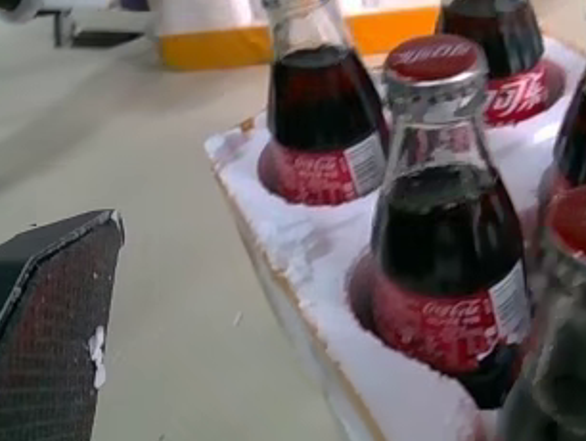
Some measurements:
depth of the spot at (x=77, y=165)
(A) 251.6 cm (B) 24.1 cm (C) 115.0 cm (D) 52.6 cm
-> D
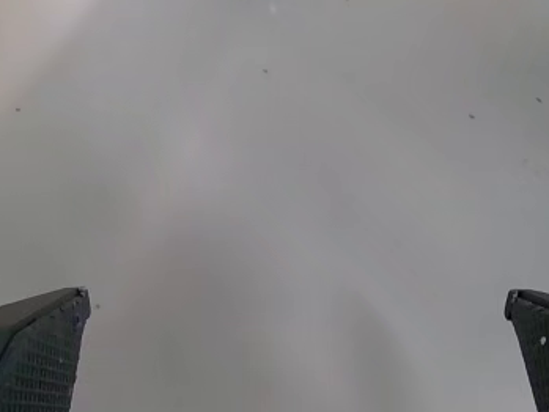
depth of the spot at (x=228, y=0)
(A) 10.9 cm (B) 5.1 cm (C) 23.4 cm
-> C
